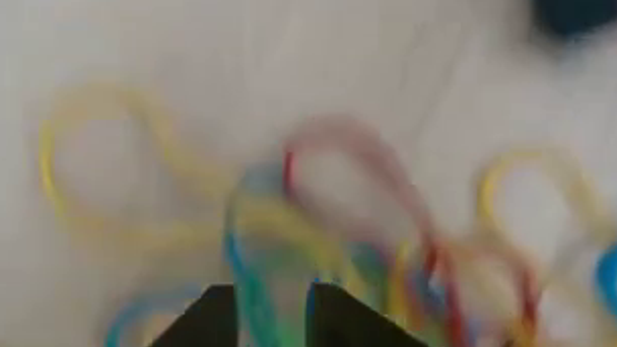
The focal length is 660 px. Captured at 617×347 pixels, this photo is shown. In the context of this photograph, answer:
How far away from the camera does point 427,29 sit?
189 millimetres

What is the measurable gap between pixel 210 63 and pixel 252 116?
0.058ft

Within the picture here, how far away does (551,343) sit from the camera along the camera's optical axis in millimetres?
194

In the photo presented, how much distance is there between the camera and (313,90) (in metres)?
0.179

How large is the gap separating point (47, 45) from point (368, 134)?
0.087 metres

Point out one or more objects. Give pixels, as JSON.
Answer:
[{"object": "tangled bands", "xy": [388, 262]}]

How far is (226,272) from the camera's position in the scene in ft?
0.551

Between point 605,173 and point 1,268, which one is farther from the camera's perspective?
point 605,173

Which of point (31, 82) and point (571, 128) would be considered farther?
point (571, 128)

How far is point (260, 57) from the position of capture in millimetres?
175

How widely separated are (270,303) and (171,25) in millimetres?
76

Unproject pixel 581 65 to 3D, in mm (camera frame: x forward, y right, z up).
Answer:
(203, 75, 30)

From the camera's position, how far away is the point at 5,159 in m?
0.154

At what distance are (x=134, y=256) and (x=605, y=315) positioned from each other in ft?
0.436

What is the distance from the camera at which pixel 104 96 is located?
0.531 feet

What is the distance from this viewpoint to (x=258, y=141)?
173 millimetres

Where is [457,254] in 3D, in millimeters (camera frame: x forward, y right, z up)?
(187, 39, -22)
